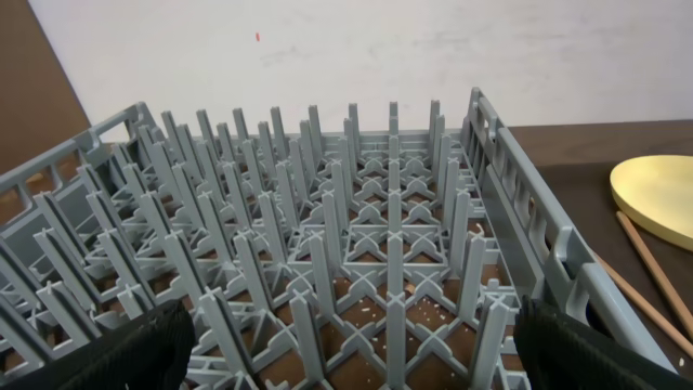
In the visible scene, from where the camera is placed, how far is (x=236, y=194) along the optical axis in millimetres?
359

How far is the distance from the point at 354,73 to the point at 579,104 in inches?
14.36

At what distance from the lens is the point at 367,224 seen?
35.8 cm

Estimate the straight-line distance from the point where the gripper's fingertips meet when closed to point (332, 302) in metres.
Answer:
0.180

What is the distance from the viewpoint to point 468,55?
0.533 meters

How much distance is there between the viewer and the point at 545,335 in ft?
0.266

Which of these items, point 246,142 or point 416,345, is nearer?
point 416,345

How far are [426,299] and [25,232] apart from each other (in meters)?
0.384

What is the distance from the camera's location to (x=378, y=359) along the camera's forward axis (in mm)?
241

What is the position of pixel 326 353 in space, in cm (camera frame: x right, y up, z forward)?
(-1.7, -11.5, 25.5)

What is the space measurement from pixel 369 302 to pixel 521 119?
44.7cm

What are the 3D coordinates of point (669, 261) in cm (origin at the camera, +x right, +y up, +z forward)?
(28.5, -5.9, 31.0)

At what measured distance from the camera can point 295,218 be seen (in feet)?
1.187

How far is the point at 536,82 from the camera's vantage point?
0.547 meters

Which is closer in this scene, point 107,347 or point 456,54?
point 107,347

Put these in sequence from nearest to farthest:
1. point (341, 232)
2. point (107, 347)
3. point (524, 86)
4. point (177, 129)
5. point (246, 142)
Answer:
1. point (107, 347)
2. point (341, 232)
3. point (246, 142)
4. point (177, 129)
5. point (524, 86)

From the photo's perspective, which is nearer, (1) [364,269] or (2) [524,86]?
(1) [364,269]

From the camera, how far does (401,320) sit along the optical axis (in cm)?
19.0

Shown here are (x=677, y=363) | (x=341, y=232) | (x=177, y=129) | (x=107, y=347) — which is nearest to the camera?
(x=107, y=347)

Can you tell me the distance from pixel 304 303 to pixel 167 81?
54.4cm

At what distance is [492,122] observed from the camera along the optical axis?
374 mm

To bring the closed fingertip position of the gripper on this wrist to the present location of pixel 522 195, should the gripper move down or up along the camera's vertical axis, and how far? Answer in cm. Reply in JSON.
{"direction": "up", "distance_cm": 3.4}

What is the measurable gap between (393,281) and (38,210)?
1.206ft

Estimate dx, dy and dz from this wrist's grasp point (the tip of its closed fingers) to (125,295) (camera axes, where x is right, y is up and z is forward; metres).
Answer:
(-0.131, -0.025, 0.109)

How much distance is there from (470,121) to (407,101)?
13.9 cm

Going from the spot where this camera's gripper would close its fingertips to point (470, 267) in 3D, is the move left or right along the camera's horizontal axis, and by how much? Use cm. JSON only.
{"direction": "right", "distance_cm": 8.3}

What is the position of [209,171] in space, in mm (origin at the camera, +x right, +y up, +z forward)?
(-173, 30, 434)
